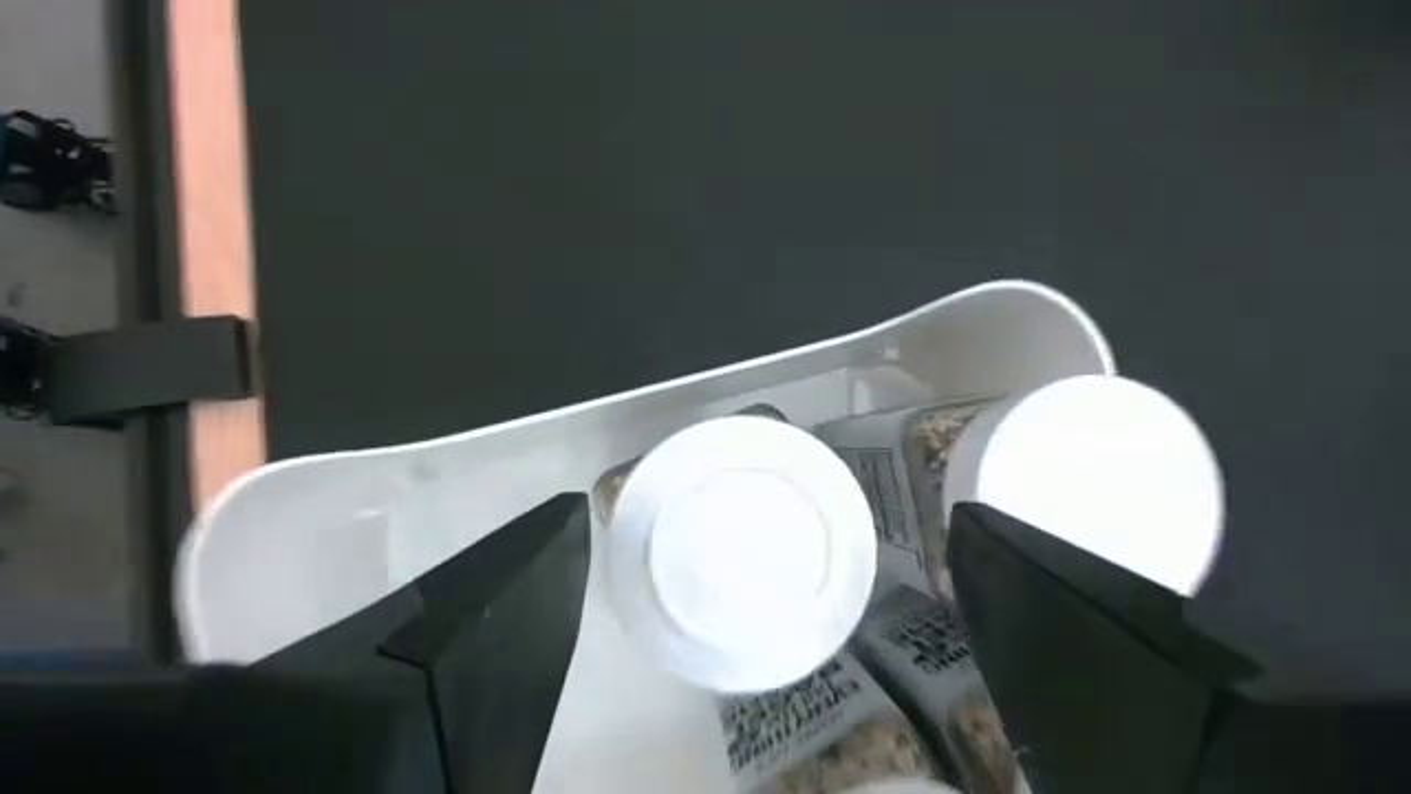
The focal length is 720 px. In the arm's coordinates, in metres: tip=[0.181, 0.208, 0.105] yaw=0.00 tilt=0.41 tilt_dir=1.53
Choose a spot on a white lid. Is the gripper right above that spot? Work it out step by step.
White lid: pixel (741, 541)
Spot straight below the gripper: (776, 522)
Gap right in the image: about -0.006 m
Gap up in the image: about -0.002 m
Image right, in the arm's axes = (cos(yaw), sin(yaw)) = (cos(0.00), sin(0.00)) = (1.000, 0.000)
Image up, in the arm's axes = (-sin(yaw), cos(yaw)) = (0.000, 1.000)
Move = gap right * image right + gap up * image up = -0.006 * (1.000, 0.000) + (-0.002) * (0.000, 1.000) = (-0.006, -0.002) m
Goal = tip + move = (0.181, 0.208) + (-0.006, -0.002) = (0.175, 0.206) m
Length of the move = sqrt((-0.006)^2 + (-0.002)^2) = 0.006 m
Lined up (within 0.02 m)? 0.006 < 0.02, so yes
